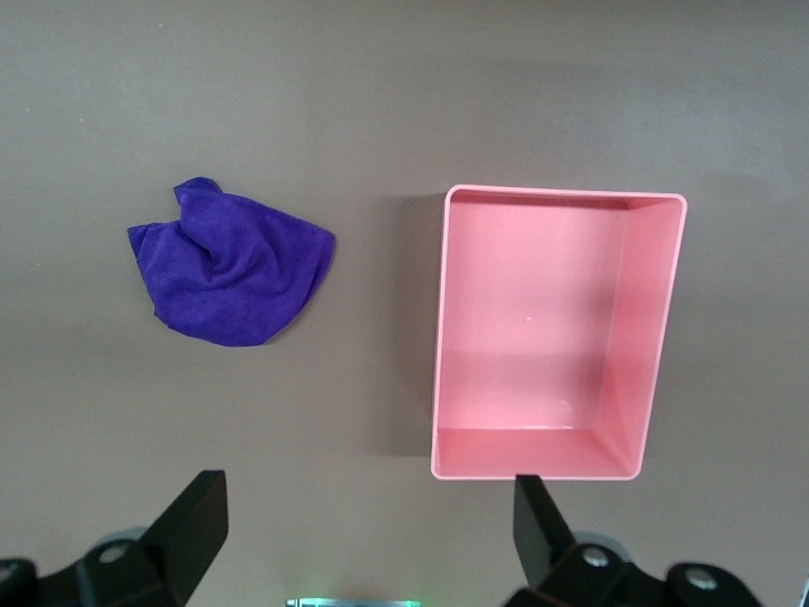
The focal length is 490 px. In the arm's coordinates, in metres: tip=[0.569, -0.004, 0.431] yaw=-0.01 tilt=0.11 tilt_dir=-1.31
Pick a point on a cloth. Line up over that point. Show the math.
Cloth: at (231, 271)
Spot straight below the gripper: (384, 275)
Offset right in the image ~ -0.168 m
Offset up in the image ~ 0.013 m
Image right, in the arm's axes = (cos(yaw), sin(yaw)) = (cos(-0.01), sin(-0.01)) = (1.000, -0.010)
Image up, in the arm's axes = (-sin(yaw), cos(yaw)) = (0.010, 1.000)
Move = offset right * image right + offset up * image up = -0.168 * (1.000, -0.010) + 0.013 * (0.010, 1.000) = (-0.168, 0.015) m
Goal = tip + move = (0.569, -0.004) + (-0.168, 0.015) = (0.401, 0.011) m
Distance to move = sqrt((-0.168)**2 + 0.015**2) = 0.169 m
Already lined up (within 0.02 m)? 0.169 >= 0.02, so no
